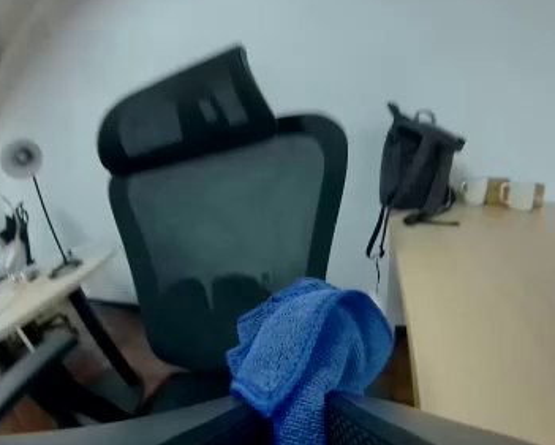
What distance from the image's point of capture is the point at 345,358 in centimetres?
9.4

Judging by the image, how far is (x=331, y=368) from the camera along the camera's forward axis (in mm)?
90

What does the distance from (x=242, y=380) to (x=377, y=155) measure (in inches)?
30.14

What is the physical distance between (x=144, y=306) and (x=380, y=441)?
51.8 centimetres

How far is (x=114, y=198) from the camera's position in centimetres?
43.7

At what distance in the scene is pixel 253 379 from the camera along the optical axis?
8.6 cm

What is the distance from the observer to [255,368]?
90 millimetres

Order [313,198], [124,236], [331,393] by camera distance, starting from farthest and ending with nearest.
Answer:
1. [124,236]
2. [313,198]
3. [331,393]

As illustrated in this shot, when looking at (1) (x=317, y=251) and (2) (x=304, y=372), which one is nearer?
(2) (x=304, y=372)

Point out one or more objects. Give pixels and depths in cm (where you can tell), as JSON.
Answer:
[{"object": "cloth", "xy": [298, 403], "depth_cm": 8.0}, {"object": "black bag", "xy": [416, 173]}]

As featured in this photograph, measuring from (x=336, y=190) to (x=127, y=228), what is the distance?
1.267 ft

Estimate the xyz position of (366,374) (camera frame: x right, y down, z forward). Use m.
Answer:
(0.044, 0.075, 0.099)

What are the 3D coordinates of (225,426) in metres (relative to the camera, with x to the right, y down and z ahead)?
(-0.020, 0.066, 0.061)

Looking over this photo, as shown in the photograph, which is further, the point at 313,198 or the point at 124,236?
the point at 124,236

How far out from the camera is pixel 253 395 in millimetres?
81

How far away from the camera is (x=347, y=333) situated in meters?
0.100

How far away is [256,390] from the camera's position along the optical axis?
0.270ft

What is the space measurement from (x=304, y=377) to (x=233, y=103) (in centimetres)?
30.8
